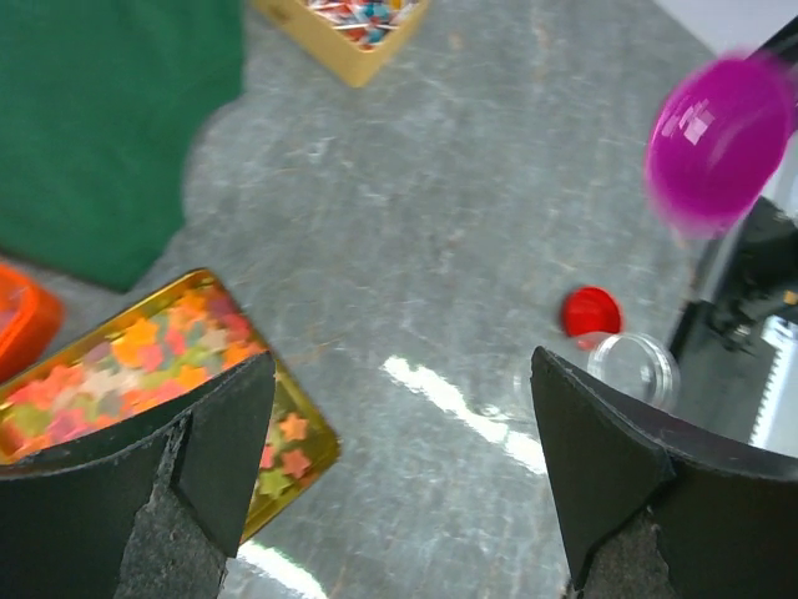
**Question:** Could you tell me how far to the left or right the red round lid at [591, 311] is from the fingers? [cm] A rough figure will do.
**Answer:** right 19 cm

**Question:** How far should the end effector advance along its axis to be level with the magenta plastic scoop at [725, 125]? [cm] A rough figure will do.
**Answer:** 12 cm

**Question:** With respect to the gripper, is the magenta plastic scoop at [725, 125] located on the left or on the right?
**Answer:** right

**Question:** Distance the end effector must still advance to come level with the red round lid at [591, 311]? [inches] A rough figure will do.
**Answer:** 9 in

